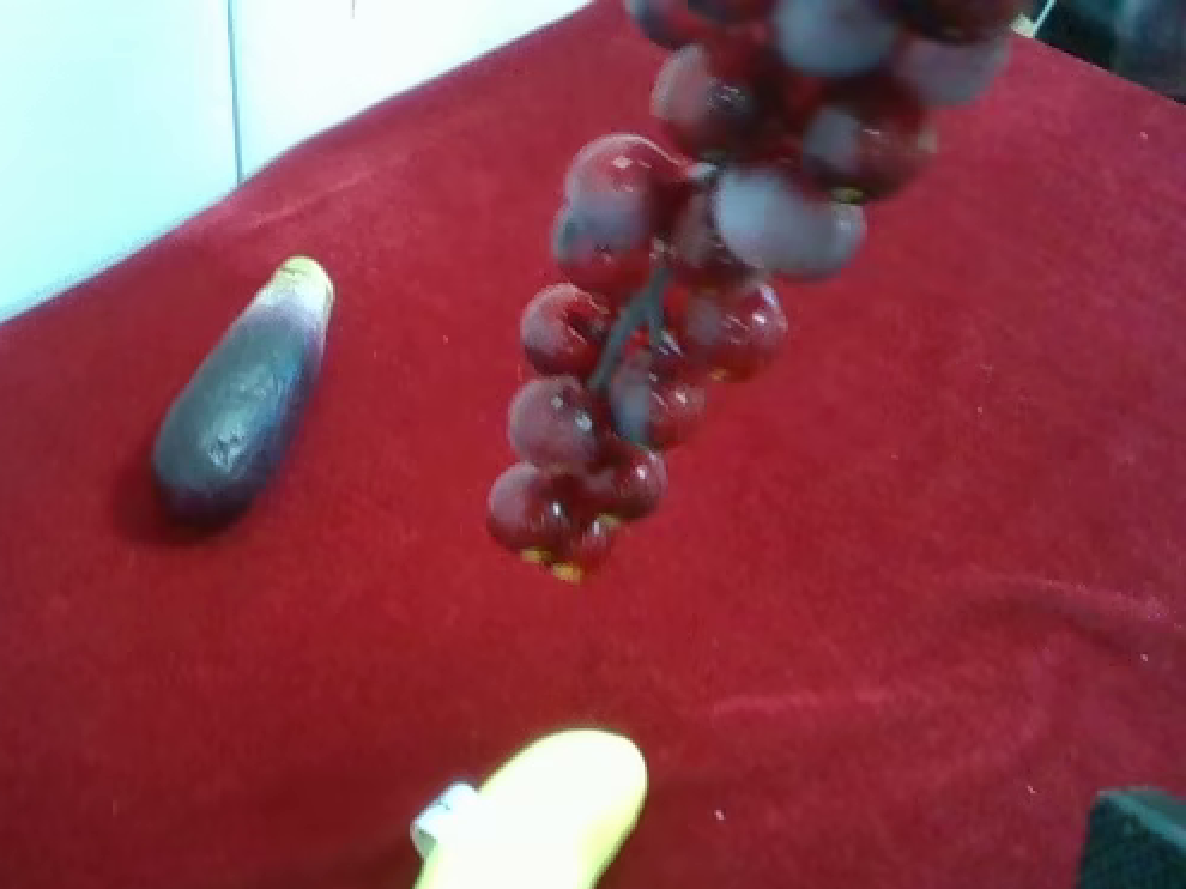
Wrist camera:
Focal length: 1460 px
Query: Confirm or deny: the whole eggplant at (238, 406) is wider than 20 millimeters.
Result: Yes
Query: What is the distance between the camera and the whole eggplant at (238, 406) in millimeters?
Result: 530 millimeters
